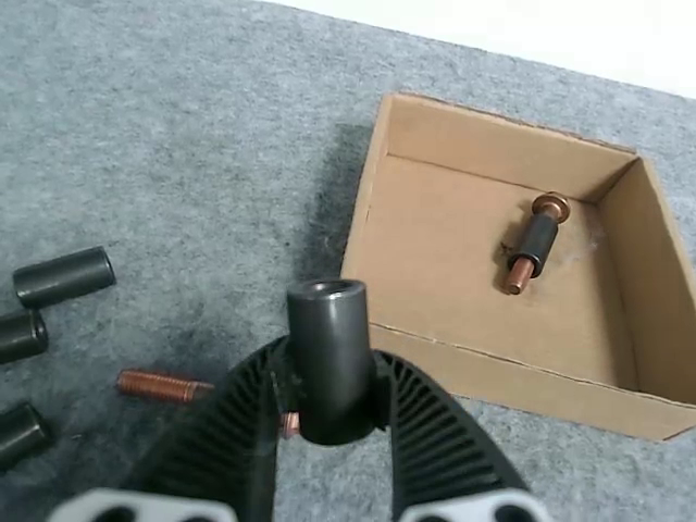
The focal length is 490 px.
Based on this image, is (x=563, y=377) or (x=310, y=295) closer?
(x=310, y=295)

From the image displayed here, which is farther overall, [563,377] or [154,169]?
[154,169]

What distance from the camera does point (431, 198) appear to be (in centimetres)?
28.3

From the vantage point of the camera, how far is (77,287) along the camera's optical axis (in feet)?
0.651

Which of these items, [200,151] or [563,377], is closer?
[563,377]

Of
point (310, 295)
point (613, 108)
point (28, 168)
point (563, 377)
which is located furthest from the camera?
point (613, 108)

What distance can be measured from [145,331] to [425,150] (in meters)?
0.184

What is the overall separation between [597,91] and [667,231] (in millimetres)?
215

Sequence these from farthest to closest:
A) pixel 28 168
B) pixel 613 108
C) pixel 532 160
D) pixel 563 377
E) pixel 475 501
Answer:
pixel 613 108 → pixel 532 160 → pixel 28 168 → pixel 563 377 → pixel 475 501

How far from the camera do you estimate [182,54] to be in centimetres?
33.1

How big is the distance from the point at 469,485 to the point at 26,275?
0.188 meters

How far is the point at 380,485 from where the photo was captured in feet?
0.582

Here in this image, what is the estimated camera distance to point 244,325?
0.209m

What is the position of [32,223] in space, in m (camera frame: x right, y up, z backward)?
(-0.149, 0.017, -0.223)

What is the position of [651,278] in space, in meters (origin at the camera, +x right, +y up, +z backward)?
(0.141, -0.009, -0.239)

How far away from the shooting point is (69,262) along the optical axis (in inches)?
7.84

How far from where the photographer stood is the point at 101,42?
32.3 centimetres

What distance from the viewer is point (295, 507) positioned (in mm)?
169

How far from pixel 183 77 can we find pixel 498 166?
20.6cm

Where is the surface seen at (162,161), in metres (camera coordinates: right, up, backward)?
(-0.106, 0.053, -0.263)

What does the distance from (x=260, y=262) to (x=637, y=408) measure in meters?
0.169

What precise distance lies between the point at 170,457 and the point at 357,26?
390 millimetres

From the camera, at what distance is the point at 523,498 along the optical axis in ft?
0.248
